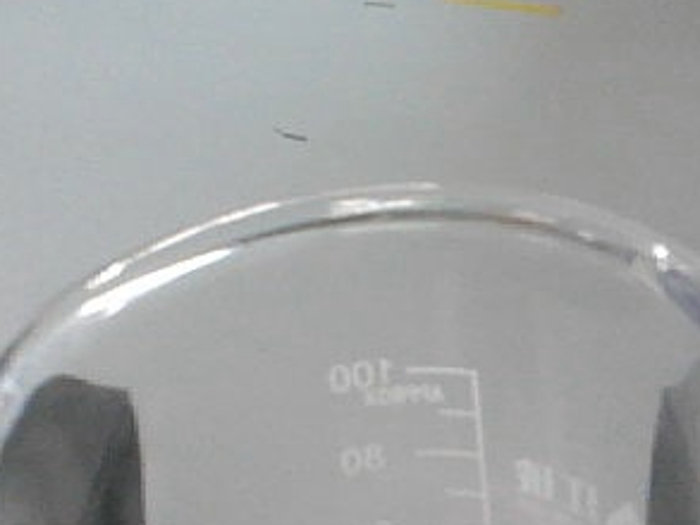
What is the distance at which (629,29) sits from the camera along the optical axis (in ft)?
8.55

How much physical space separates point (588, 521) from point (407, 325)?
0.03 meters

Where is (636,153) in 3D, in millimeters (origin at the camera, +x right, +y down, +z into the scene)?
(535, -202, 2177)

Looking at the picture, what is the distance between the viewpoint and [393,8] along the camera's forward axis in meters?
2.67

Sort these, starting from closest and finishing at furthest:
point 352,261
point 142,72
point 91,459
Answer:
1. point 91,459
2. point 352,261
3. point 142,72

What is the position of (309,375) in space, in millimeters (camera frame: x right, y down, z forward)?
(-4, 12, 129)

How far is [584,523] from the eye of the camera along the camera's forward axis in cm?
12.1

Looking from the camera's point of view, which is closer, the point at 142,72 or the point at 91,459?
the point at 91,459

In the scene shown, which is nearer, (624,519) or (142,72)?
(624,519)

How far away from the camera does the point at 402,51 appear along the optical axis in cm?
249.9

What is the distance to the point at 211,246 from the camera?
0.405ft

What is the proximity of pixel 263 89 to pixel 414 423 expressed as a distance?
225.2 centimetres

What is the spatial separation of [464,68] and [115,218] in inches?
33.00

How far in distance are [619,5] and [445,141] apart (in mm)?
771

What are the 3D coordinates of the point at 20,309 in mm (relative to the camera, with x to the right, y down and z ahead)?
(-486, 67, 1789)

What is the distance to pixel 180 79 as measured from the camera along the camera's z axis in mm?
2374

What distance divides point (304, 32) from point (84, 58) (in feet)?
1.54

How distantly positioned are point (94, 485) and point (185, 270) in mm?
25

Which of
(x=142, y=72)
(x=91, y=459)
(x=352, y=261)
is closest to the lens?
(x=91, y=459)

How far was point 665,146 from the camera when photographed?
7.198 ft

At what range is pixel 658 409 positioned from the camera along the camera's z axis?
115 millimetres

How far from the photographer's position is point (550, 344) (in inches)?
4.79
